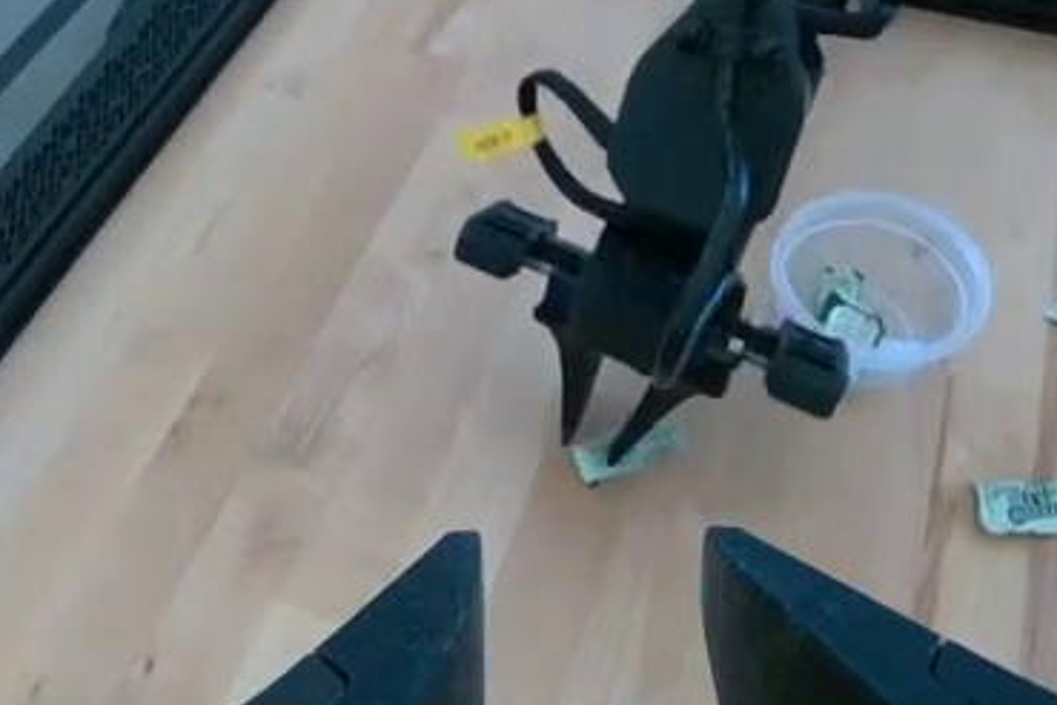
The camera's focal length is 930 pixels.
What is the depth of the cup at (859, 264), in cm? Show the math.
Actual size ≈ 10.6 cm
Edge pixels: (798, 209), (959, 352)
Size in pixels = √((959 − 798)² + (352 − 209)²) = 215 px
Depth = focal length × actual size / size in pixels = 930 × 10.6 / 215 = 45.9 cm
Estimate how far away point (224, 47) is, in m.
0.614
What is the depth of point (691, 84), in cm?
29.5
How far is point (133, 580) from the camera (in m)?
0.439
